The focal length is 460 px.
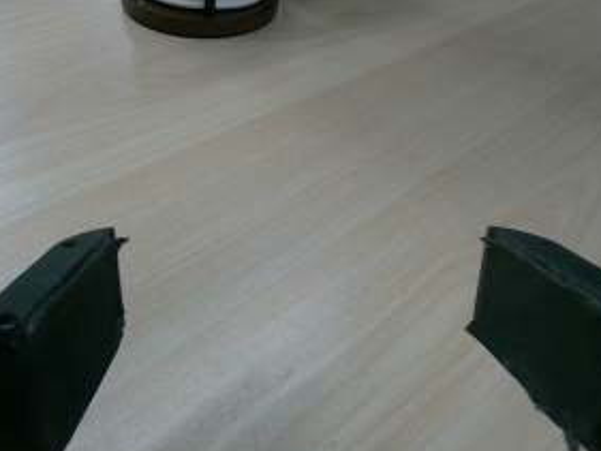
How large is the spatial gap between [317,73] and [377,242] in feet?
0.420

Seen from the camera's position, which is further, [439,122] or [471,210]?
[439,122]

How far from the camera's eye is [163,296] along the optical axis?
14.9cm

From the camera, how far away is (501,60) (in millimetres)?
315

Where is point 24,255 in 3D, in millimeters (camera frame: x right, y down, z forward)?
(-95, 10, 151)

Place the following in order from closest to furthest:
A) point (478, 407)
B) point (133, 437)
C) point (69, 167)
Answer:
point (133, 437)
point (478, 407)
point (69, 167)

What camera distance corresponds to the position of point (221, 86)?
0.243 metres

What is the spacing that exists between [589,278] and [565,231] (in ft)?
0.469

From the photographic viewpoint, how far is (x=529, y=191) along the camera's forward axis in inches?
8.62

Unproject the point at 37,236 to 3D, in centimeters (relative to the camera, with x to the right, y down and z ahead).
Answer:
(-9.4, 0.4, 15.8)

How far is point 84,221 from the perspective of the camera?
0.543ft

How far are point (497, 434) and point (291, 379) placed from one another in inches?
2.34

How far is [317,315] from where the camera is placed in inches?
6.04

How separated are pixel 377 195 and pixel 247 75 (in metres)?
0.108

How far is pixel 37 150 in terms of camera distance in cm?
18.8

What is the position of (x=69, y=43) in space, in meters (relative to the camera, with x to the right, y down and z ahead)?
(-0.132, -0.104, 0.252)

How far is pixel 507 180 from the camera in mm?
223

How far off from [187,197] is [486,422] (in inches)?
5.00

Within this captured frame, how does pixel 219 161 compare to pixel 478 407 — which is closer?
pixel 478 407

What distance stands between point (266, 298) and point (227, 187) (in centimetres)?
5.6

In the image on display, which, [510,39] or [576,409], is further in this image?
[510,39]

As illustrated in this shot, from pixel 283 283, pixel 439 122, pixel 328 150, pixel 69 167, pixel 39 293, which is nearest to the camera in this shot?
pixel 39 293

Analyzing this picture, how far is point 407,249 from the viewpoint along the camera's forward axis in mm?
181
